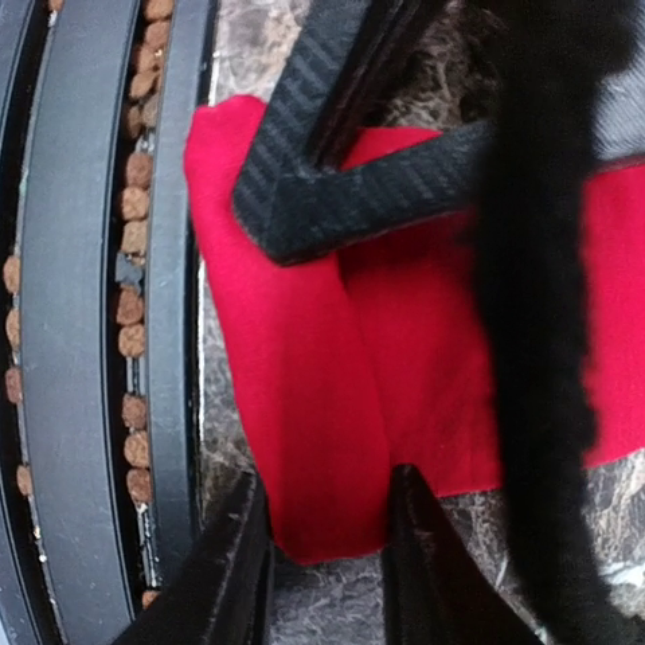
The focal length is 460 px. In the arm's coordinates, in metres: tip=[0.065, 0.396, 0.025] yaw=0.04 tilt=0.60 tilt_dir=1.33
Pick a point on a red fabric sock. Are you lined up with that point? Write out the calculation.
Red fabric sock: at (358, 352)
Spot straight below the gripper: (328, 487)
Error right in the image ≈ 0.006 m
Error up in the image ≈ 0.025 m
Image right, in the arm's axes = (cos(yaw), sin(yaw)) = (cos(0.04), sin(0.04)) = (0.999, 0.040)
Image up, in the arm's axes = (-sin(yaw), cos(yaw)) = (-0.040, 0.999)
Move = error right · image right + error up · image up = 0.006 · (0.999, 0.040) + 0.025 · (-0.040, 0.999) = (0.005, 0.025) m
Goal = tip + move = (0.065, 0.396) + (0.005, 0.025) = (0.070, 0.421) m
Distance to move = √(0.005² + 0.025²) = 0.025 m
Lined up (within 0.02 m)? 0.025 ≥ 0.02, so no
